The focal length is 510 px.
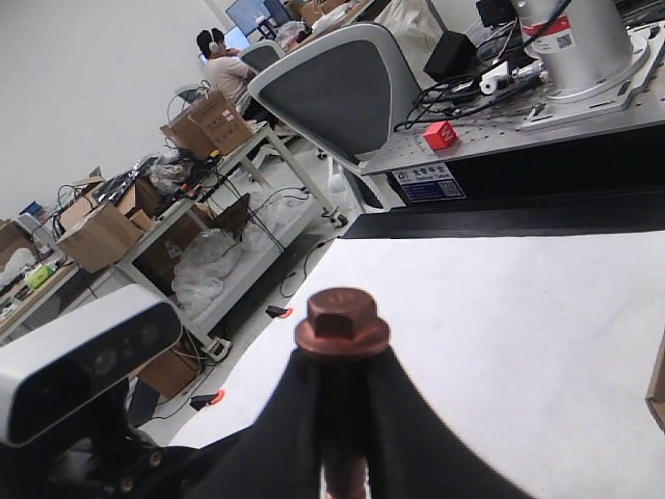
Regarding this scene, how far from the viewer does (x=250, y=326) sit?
7.254 feet

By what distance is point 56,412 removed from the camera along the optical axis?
196 millimetres

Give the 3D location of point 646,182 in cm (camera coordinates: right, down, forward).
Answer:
(30.7, -4.5, 50.9)

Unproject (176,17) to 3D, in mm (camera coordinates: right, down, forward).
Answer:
(-1124, -1468, 3588)

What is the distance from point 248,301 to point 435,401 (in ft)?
6.61

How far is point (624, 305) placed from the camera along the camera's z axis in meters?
0.42

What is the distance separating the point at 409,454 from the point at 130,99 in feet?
12.50

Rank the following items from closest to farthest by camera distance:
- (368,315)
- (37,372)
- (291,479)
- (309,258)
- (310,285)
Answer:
(291,479), (368,315), (37,372), (310,285), (309,258)

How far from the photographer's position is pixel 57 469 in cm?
20.6

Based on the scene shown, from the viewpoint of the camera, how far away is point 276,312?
75.8cm

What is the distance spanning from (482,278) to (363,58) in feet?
1.75

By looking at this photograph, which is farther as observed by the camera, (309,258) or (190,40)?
(190,40)

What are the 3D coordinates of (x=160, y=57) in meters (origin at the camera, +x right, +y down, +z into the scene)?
(-1.224, -1.176, 3.558)

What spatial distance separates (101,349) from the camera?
0.21 m

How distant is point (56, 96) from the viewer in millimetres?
3309

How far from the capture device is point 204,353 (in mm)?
2139

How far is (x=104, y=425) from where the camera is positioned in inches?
8.84

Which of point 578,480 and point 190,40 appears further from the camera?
point 190,40

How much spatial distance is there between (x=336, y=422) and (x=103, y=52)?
385.5cm

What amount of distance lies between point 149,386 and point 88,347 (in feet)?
7.28

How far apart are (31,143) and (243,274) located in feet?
6.59

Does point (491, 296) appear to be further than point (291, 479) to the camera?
Yes

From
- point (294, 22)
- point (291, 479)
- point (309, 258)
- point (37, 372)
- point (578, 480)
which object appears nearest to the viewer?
point (291, 479)
